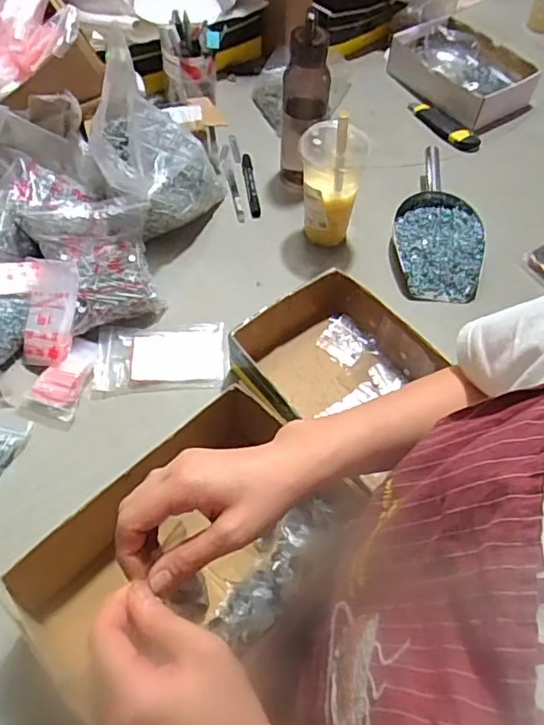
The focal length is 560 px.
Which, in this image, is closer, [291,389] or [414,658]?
[414,658]

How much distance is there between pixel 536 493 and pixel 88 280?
0.579m

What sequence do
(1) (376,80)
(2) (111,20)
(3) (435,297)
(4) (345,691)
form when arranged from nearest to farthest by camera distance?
(4) (345,691)
(3) (435,297)
(2) (111,20)
(1) (376,80)

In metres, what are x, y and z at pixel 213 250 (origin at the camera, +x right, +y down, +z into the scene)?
(-0.083, -0.162, 0.802)

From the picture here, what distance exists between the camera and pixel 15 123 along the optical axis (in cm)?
73.7

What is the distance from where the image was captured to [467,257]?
0.769 m

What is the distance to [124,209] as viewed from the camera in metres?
0.736

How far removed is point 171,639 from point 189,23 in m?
0.920

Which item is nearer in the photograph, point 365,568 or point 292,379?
point 365,568

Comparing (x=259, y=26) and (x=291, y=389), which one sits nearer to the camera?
(x=291, y=389)

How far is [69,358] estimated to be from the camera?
0.683 m

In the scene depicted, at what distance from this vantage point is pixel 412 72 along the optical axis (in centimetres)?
103.5

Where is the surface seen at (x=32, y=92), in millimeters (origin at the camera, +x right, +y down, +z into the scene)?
(-309, -348, 717)

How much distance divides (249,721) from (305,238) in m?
0.628

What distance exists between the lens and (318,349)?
714mm

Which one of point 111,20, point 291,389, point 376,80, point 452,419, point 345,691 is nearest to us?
point 345,691

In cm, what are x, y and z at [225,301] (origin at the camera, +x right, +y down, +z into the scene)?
(-6.2, -8.2, 75.6)

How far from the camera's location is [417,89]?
1037 mm

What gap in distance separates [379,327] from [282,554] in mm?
300

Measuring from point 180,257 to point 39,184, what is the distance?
200 mm

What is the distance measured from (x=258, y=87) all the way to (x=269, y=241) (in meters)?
0.362

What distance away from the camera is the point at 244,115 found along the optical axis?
38.23 inches

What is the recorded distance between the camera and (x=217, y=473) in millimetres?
384
